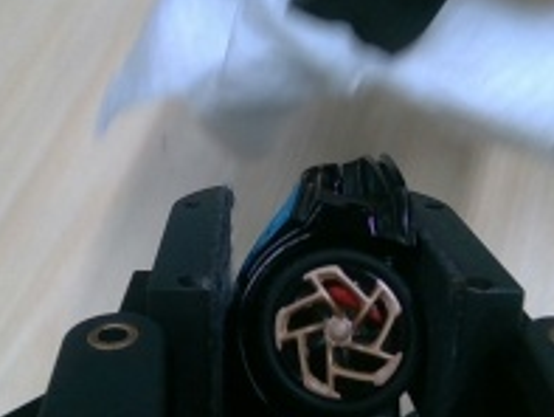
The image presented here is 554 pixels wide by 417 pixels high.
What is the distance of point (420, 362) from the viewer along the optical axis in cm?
7.7

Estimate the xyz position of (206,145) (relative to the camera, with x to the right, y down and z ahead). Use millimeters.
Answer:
(-23, -20, 193)

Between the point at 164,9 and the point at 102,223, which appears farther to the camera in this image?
the point at 102,223

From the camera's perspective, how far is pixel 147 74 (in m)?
0.118

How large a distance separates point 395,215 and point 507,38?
0.177 feet

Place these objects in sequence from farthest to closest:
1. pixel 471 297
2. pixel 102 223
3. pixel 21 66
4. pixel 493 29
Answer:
1. pixel 21 66
2. pixel 102 223
3. pixel 493 29
4. pixel 471 297

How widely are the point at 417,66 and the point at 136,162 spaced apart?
107 millimetres

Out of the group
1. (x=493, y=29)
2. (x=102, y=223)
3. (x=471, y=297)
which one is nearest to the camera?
(x=471, y=297)

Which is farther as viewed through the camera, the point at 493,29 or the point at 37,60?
the point at 37,60

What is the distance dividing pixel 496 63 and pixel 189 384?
3.22 inches

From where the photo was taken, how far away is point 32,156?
199 mm

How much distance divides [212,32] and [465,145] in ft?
0.313

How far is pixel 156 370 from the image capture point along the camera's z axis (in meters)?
0.062

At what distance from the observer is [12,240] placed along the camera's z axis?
18.5cm

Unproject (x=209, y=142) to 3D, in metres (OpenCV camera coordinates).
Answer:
(-0.022, -0.021, 0.194)

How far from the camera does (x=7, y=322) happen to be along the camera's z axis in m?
0.173

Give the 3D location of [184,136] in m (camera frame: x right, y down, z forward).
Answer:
(-0.030, -0.023, 0.196)

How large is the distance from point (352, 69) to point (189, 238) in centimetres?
4.6

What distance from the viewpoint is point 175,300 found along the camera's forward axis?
0.069m

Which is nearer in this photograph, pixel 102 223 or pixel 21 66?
pixel 102 223

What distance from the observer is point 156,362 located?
63 millimetres

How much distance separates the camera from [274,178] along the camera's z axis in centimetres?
18.5

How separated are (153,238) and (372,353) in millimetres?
116
